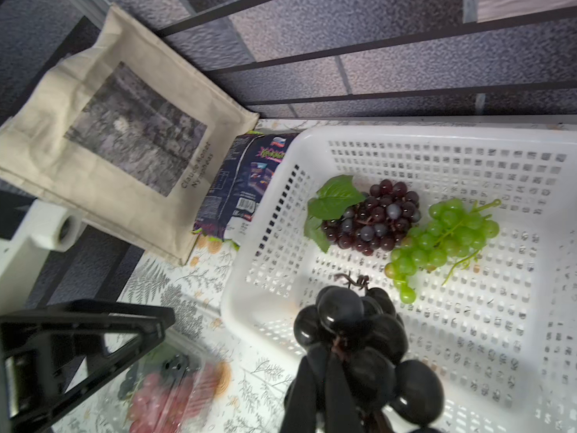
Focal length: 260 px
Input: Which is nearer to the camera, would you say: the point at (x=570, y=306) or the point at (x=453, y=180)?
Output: the point at (x=570, y=306)
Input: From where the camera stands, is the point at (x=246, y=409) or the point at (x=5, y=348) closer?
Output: the point at (x=5, y=348)
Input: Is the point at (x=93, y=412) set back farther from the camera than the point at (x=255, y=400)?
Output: yep
